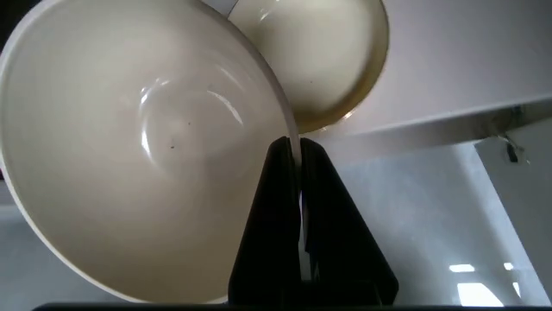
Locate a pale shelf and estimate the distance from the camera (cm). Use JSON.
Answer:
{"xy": [448, 78], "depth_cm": 22.6}

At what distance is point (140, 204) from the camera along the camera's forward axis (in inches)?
6.96

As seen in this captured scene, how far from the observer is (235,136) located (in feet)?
0.55

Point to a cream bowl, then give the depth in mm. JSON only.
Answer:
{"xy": [147, 137], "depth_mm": 181}

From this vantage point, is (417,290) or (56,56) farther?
(417,290)

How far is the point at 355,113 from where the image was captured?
0.817 feet

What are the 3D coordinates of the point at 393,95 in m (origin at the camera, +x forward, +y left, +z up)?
(0.239, -0.099, 0.049)

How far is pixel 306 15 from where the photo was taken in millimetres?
268

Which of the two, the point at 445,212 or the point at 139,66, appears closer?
the point at 139,66

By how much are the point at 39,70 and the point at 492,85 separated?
0.29 meters

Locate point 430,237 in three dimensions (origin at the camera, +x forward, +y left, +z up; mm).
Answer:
(576, -315, -169)

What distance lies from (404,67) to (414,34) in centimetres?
2.8

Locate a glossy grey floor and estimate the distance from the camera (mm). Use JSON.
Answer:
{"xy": [431, 233], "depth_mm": 576}

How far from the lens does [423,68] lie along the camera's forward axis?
23.3cm

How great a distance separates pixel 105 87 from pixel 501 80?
10.72 inches

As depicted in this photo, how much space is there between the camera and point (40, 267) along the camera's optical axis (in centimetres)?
54.8

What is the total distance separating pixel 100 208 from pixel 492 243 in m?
0.65

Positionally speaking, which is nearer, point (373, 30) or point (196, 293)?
point (196, 293)

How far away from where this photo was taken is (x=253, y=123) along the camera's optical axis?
0.16 meters

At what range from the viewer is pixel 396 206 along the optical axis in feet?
1.98
